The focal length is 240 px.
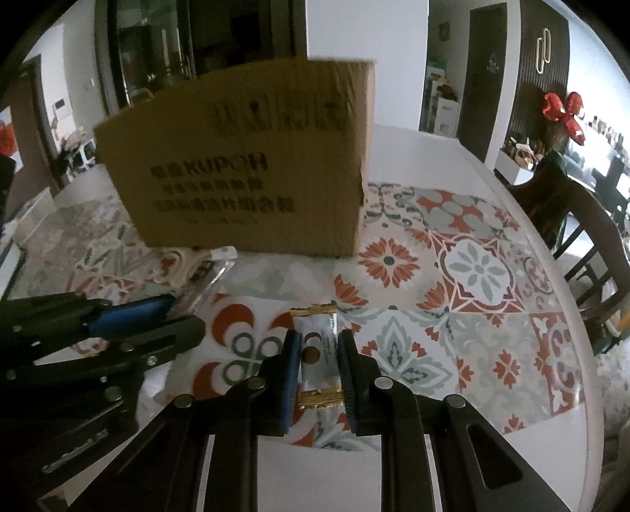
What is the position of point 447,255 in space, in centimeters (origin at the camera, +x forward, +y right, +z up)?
(20.6, 12.1, 1.5)

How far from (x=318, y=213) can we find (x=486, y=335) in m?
0.159

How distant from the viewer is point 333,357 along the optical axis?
0.370 feet

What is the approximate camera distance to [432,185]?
0.959 feet

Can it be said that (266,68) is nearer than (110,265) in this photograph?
Yes

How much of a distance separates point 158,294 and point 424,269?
0.236 m

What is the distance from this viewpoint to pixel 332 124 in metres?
0.117

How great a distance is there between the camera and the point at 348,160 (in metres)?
0.133

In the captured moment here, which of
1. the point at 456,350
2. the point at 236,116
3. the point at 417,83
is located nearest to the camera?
the point at 236,116

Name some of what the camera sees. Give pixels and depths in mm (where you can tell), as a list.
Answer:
- round table (471, 276): 188 mm
- red bow decoration (563, 114)
- small white snack packet (316, 347): 115 mm

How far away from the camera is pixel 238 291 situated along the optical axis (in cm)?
18.5

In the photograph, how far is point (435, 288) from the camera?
7.13 inches

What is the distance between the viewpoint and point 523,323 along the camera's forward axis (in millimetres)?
152

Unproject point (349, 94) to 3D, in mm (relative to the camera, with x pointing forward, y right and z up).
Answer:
(102, 16, 93)

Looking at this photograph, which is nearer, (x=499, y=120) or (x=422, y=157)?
(x=422, y=157)

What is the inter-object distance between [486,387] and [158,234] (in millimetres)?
315

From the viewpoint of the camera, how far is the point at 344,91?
101mm

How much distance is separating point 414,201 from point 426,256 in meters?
0.092
